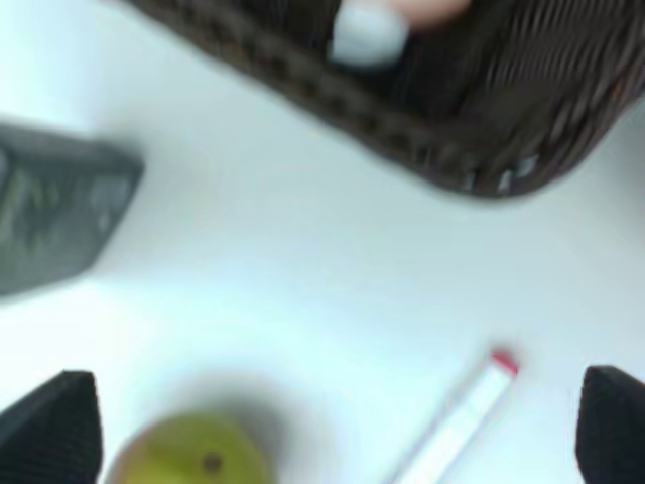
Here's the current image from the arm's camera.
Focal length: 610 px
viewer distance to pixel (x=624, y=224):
0.27 meters
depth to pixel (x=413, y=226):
0.28 meters
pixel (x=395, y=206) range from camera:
0.28 meters
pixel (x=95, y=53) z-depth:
0.28 meters
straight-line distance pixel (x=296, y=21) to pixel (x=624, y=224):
0.17 meters
